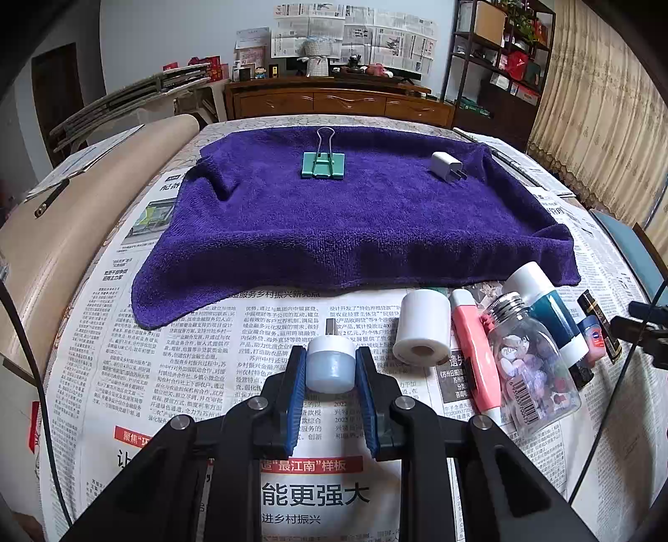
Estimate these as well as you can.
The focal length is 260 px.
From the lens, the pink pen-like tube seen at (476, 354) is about 11.9 cm away.
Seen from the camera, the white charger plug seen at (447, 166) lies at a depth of 25.1 cm.
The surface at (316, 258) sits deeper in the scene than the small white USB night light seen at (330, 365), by 3.5 cm.
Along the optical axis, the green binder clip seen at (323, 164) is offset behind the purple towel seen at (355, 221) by 4.2 cm.
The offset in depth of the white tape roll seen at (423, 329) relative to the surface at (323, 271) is -3.0 cm.
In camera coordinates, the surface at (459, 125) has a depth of 184.8 cm.
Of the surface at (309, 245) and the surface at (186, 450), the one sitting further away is the surface at (309, 245).
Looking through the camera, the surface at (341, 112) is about 173.8 cm away.
